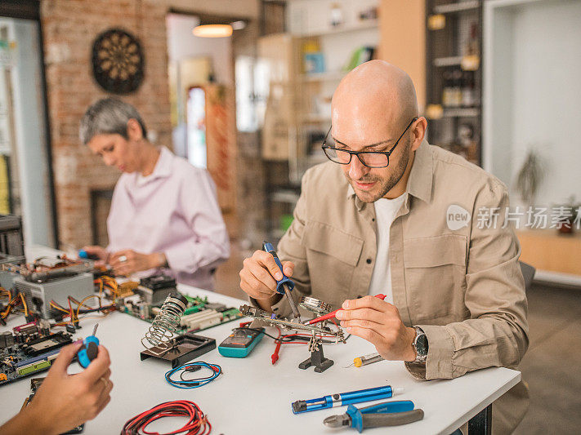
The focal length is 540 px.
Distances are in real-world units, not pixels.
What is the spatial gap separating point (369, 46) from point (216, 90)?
2.74 m

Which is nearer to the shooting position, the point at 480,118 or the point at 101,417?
the point at 101,417

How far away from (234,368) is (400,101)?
0.85 metres

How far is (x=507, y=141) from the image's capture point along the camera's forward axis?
16.3 feet

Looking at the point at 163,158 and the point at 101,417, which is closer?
the point at 101,417

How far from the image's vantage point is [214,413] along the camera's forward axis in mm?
1161

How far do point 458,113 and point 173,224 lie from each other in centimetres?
325

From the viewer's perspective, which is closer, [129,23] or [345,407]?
[345,407]

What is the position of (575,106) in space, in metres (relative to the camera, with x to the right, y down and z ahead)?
(2.46, -0.96, 4.62)

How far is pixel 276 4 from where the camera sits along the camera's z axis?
6844mm

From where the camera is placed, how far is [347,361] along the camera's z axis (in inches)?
55.3

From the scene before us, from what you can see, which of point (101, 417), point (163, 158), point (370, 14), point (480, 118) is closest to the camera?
point (101, 417)

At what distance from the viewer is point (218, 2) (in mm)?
6302

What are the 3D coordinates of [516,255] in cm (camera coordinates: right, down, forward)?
(66, 11, 156)

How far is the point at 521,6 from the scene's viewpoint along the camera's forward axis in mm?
4825

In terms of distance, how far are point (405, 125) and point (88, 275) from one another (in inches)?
47.4

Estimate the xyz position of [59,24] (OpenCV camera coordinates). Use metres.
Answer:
(-2.10, -1.75, 4.97)

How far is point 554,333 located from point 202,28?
4768 mm

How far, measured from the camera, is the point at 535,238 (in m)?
4.64

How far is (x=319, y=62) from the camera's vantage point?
6467mm

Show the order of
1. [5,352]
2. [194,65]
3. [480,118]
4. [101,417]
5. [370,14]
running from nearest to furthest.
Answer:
[101,417] < [5,352] < [480,118] < [370,14] < [194,65]

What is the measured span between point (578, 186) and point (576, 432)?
2766mm

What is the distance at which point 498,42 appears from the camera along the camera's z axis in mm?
4743
